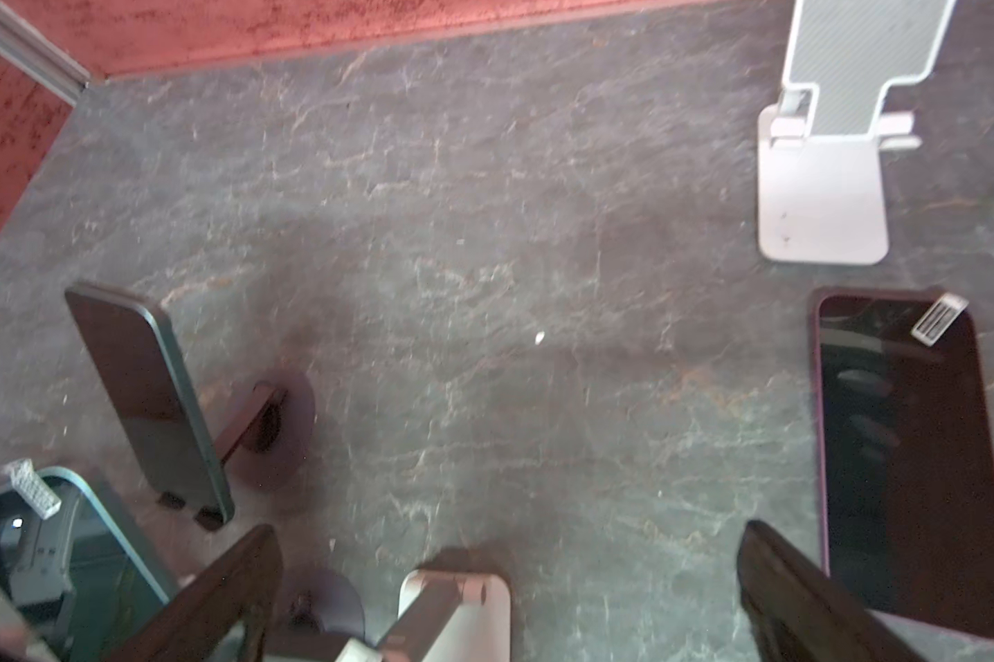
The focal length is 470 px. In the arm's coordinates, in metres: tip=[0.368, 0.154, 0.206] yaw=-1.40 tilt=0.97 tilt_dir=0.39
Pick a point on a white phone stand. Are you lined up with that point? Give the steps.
White phone stand: at (463, 631)
Spot straight below the gripper: (602, 541)
Error right in the image ≈ -0.081 m
Error up in the image ≈ -0.041 m
Image right, in the arm's axes = (cos(yaw), sin(yaw)) = (cos(-1.40), sin(-1.40)) = (0.170, -0.985)
Image up, in the arm's axes = (-sin(yaw), cos(yaw)) = (0.985, 0.170)
Move = error right · image right + error up · image up = -0.081 · (0.170, -0.985) + (-0.041) · (0.985, 0.170) = (-0.054, 0.073) m
New position = tip + move = (0.368, 0.154) + (-0.054, 0.073) = (0.314, 0.227) m
Distance to move = √((-0.054)² + 0.073²) = 0.091 m
Lined up (within 0.02 m)? 0.091 ≥ 0.02, so no
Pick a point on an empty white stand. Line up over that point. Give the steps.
Empty white stand: at (853, 99)
Spot straight below the gripper: (602, 541)
Error right in the image ≈ 0.161 m
Error up in the image ≈ 0.198 m
Image right, in the arm's axes = (cos(yaw), sin(yaw)) = (cos(-1.40), sin(-1.40)) = (0.170, -0.985)
Image up, in the arm's axes = (-sin(yaw), cos(yaw)) = (0.985, 0.170)
Move = error right · image right + error up · image up = 0.161 · (0.170, -0.985) + 0.198 · (0.985, 0.170) = (0.222, -0.125) m
New position = tip + move = (0.368, 0.154) + (0.222, -0.125) = (0.590, 0.029) m
Distance to move = √(0.222² + (-0.125)²) = 0.255 m
Lined up already (within 0.02 m)? 0.255 ≥ 0.02, so no
